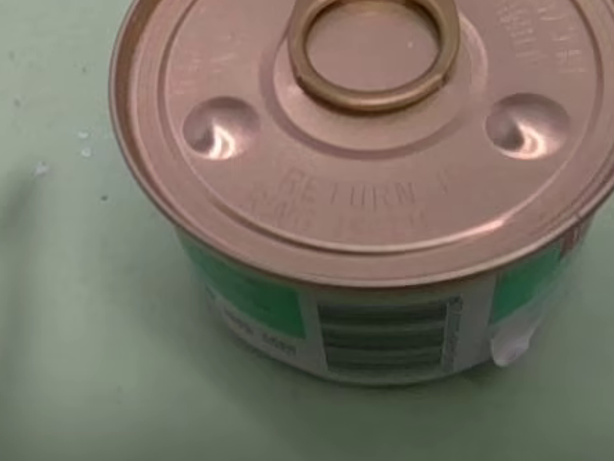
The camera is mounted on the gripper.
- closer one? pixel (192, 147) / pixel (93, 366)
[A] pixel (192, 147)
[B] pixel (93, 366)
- [A]
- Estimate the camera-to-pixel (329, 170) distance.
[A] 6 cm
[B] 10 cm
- [B]
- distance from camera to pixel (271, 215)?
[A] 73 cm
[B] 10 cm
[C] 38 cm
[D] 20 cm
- [B]
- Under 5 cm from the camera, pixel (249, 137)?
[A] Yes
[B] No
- [B]
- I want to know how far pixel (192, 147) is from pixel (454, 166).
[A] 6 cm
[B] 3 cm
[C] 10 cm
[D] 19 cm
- [B]
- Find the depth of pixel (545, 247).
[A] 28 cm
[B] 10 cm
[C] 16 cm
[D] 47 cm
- [B]
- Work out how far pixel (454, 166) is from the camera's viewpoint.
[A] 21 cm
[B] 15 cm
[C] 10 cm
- [C]
